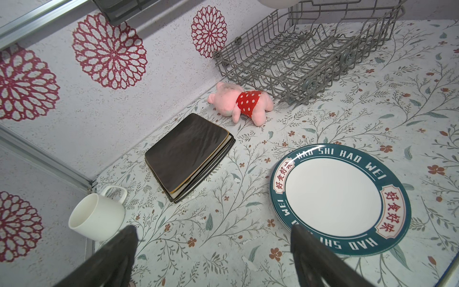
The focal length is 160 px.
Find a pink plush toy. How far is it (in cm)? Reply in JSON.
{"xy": [233, 102], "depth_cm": 48.2}
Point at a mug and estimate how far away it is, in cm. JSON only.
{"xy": [96, 218], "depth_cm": 37.4}
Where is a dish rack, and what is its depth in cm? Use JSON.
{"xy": [289, 62], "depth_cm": 60.2}
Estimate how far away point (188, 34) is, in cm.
62.6
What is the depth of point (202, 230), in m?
0.34
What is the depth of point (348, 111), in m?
0.38
